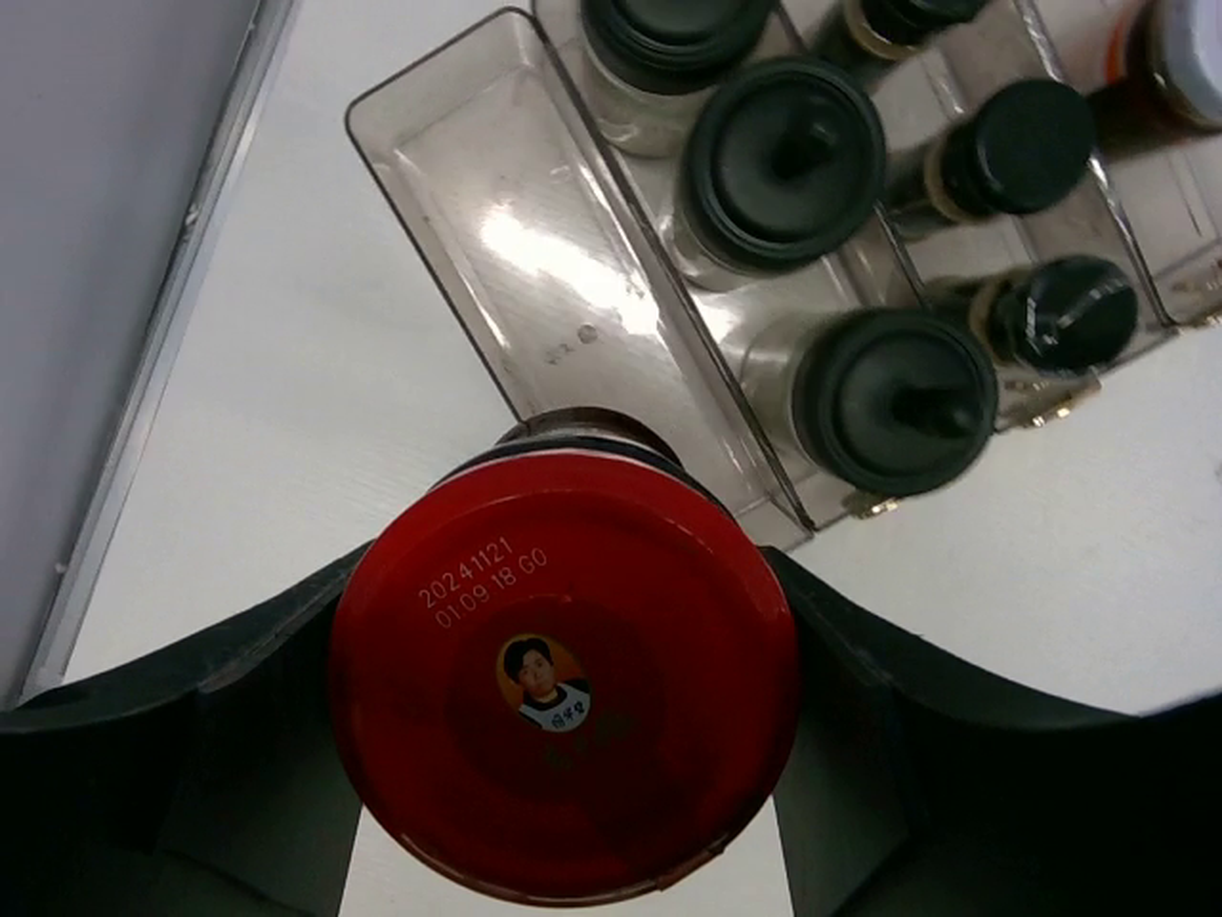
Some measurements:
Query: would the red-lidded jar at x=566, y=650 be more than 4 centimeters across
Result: Yes.
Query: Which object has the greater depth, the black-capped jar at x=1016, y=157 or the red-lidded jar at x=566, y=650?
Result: The black-capped jar.
